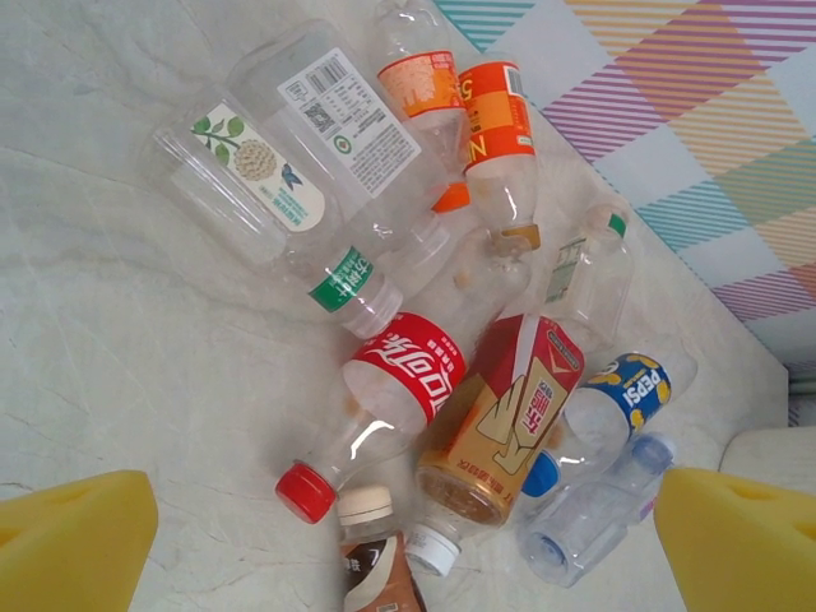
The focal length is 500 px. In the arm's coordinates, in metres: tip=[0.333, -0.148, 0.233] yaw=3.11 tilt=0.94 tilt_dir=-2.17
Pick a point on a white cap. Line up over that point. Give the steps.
White cap: pixel (429, 547)
Going straight down, the gripper lands at: (161, 473)
Gap right in the picture ≈ 0.138 m
Gap up in the picture ≈ -0.043 m
Picture right, in the arm's axes = (cos(yaw), sin(yaw)) = (cos(3.11), sin(3.11)) = (-1.000, 0.032)
Picture up, in the arm's axes = (-sin(yaw), cos(yaw)) = (-0.032, -1.000)
Move = gap right × picture right + gap up × picture up = 0.138 × (-1.000, 0.032) + (-0.043) × (-0.032, -1.000) = (-0.137, 0.047) m
Target = tip + move = (0.333, -0.148) + (-0.137, 0.047) = (0.196, -0.101) m
Length of the move = √((-0.137)² + 0.047²) = 0.145 m
Lined up before the move (within 0.02 m)? 0.145 ≥ 0.02, so no
